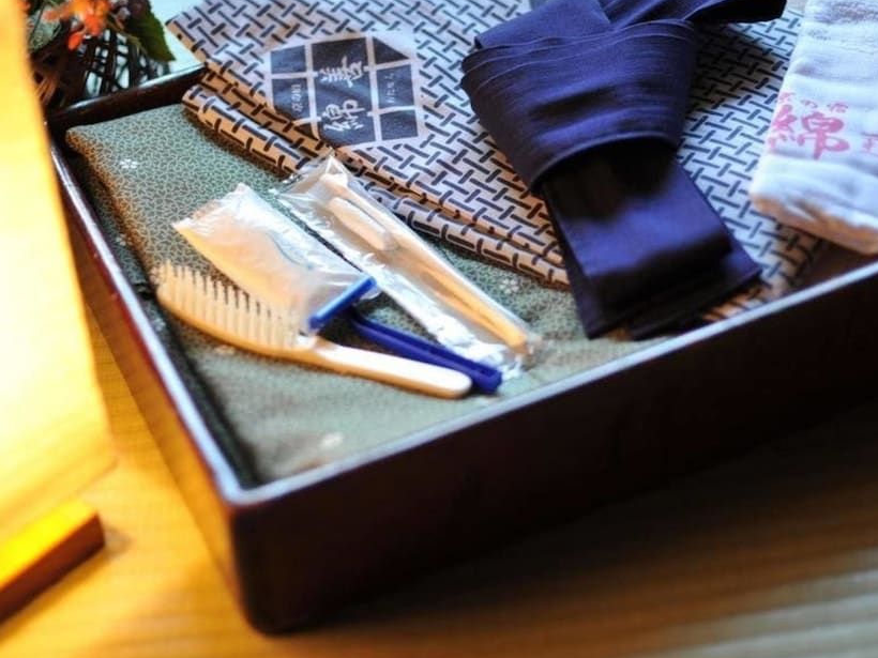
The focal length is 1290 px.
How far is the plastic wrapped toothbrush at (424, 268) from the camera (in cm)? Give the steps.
Opposite edges: (297, 173), (523, 367)
True size parallel to the image plane: about 21.8 cm
Size in the image = sqrt((523 - 297)^2 + (367 - 173)^2) = 298 px
Distance from the camera = focal length * true size / size in the image = 1290 * 21.8 / 298 = 94.4 cm
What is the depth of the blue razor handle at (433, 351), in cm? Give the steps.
Opposite edges: (346, 316), (499, 386)
True size parallel to the image plane: about 11.4 cm
Size in the image = sqrt((499 - 346)^2 + (386 - 316)^2) = 168 px
Distance from the camera = focal length * true size / size in the image = 1290 * 11.4 / 168 = 87.5 cm
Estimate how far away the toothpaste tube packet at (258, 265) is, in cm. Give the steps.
Opposite edges: (203, 205), (334, 305)
True size parallel to the image plane: about 11.8 cm
Size in the image = sqrt((334 - 203)^2 + (305 - 205)^2) = 165 px
Distance from the camera = focal length * true size / size in the image = 1290 * 11.8 / 165 = 92.3 cm
